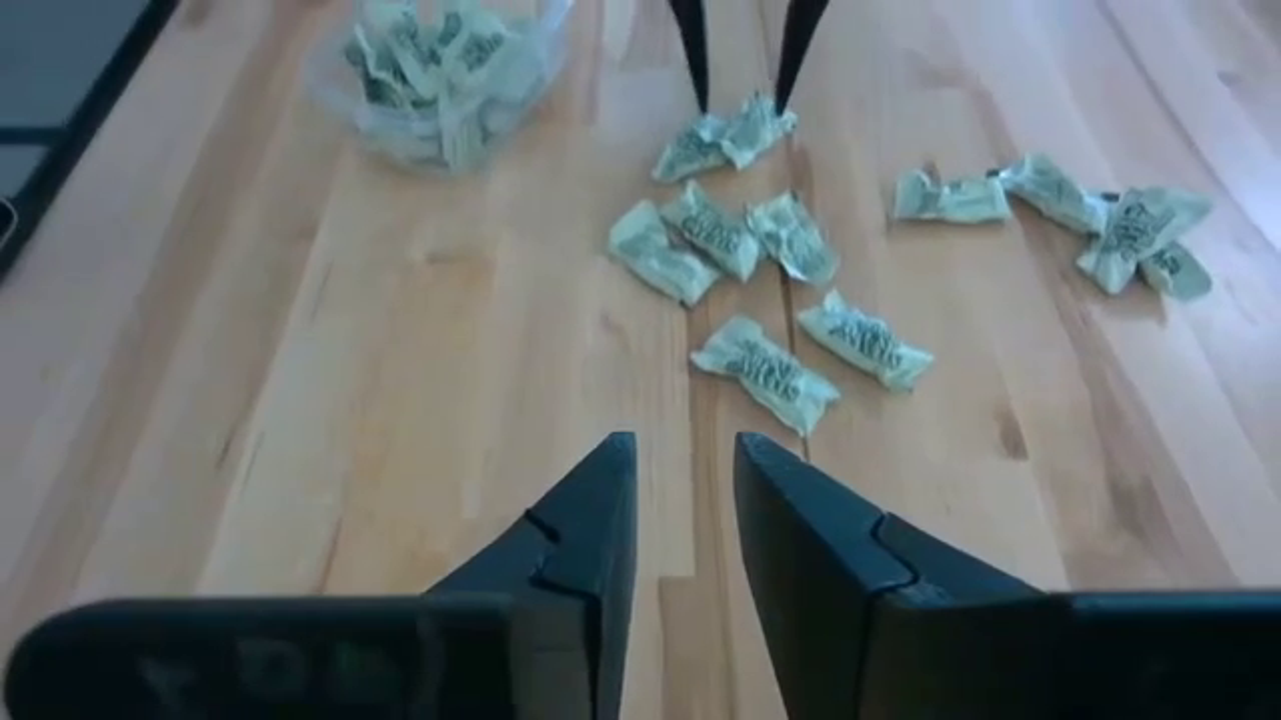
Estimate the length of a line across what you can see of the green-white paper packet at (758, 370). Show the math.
Physical size ≈ 5.6 cm
Opposite edges: (713, 334), (819, 419)
Size in the image = √((819 − 713)² + (419 − 334)²) = 136 px
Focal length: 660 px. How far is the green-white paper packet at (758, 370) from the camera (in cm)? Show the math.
Distance from the camera = focal length × physical size / size in the image = 660 × 5.6 / 136 = 27.2 cm
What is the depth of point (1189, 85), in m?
0.360
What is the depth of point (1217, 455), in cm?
24.9
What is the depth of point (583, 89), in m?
0.365
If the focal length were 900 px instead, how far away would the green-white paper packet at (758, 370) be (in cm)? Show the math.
Distance from the camera = focal length × physical size / size in the image = 900 × 5.6 / 136 = 37.1 cm
